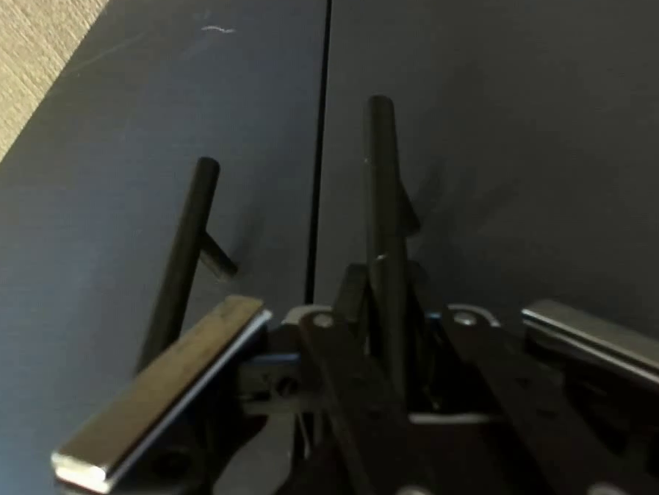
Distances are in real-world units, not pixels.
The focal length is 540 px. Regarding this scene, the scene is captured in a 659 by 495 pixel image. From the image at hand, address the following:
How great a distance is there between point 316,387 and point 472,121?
0.530 feet

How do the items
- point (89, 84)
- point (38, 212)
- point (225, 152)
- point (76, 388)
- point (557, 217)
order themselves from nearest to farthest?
point (557, 217)
point (76, 388)
point (225, 152)
point (38, 212)
point (89, 84)

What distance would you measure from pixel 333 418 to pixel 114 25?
0.618 m

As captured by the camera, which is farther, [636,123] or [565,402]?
[636,123]

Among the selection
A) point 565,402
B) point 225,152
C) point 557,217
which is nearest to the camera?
point 565,402

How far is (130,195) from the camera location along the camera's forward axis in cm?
32.0

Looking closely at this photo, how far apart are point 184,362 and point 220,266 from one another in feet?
0.411

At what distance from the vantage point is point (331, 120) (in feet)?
0.928

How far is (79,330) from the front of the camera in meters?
0.252

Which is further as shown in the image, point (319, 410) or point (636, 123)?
point (636, 123)

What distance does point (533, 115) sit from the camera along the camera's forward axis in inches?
8.70

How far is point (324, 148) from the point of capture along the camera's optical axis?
0.269 meters

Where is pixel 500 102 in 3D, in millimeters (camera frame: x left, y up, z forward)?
(-72, 61, 234)

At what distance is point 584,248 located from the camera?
172 millimetres

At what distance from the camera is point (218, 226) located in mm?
263

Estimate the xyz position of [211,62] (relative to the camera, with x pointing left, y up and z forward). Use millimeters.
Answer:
(90, 141, 404)

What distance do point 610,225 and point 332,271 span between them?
0.310ft

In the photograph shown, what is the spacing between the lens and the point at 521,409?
3.84 inches

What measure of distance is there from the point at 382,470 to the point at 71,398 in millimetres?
187

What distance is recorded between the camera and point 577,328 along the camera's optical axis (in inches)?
4.80

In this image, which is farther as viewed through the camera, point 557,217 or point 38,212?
point 38,212

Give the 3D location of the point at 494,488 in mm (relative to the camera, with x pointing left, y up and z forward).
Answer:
(-24, -35, 81)

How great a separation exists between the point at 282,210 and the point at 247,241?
0.072 feet
